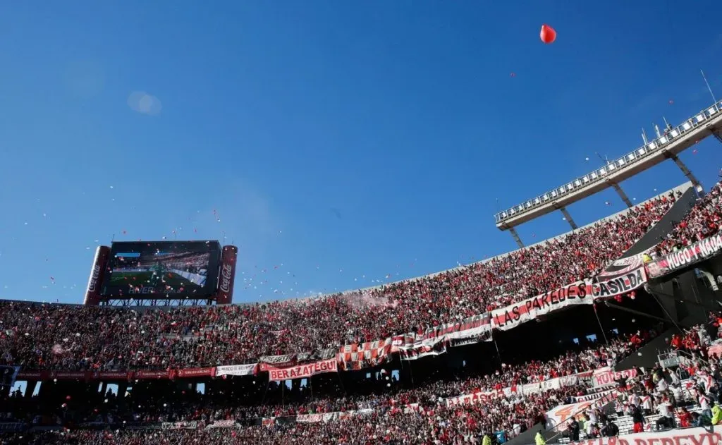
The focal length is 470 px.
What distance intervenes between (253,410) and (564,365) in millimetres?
24283

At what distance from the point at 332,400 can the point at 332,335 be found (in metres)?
5.11

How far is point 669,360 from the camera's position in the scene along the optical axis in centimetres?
1920

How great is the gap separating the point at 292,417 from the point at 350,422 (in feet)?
20.7

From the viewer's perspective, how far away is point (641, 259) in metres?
20.5

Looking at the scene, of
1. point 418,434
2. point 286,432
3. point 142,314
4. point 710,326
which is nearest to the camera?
point 710,326

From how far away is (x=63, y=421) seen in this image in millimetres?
38969

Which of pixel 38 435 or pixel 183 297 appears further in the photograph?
pixel 183 297

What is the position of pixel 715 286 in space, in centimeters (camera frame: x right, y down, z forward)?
(1555, 282, 2053)

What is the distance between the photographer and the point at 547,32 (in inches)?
612

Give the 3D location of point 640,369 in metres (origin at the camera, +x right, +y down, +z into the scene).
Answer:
(11.76, 6.17, 19.67)

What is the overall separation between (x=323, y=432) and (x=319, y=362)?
557cm

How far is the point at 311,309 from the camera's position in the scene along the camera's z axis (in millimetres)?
45344

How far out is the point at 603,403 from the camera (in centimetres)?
1830

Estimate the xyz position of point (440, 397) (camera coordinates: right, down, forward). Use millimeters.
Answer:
(4970, 10957, 29312)

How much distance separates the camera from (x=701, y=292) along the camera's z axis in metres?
21.4

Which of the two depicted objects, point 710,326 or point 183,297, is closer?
point 710,326

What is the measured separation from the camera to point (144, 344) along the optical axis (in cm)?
4309

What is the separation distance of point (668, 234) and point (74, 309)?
51.6 metres

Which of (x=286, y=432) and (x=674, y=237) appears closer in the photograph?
(x=674, y=237)

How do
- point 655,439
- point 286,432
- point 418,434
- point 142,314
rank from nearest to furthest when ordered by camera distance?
point 655,439 → point 418,434 → point 286,432 → point 142,314

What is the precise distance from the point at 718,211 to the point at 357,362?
2294 centimetres

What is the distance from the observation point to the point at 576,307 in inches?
1006
